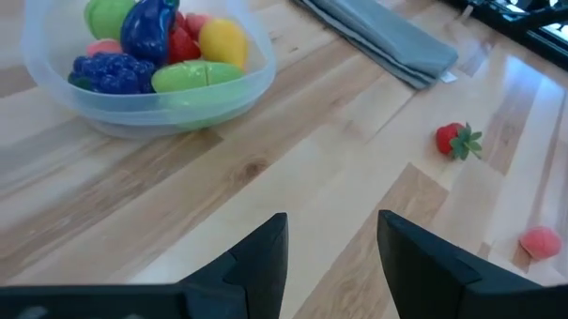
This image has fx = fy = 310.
To set a cup down right next to the bowl at 146,115, which side of the image should it go on, left or right?
left

Seen from the camera, would moving leftward make the gripper's sideways miss of the pink toy ball at 539,239 worse?
yes

After a horizontal flip (left swapped with right), which half of the image would the part of the bowl at 146,115 be in, right or left?
right

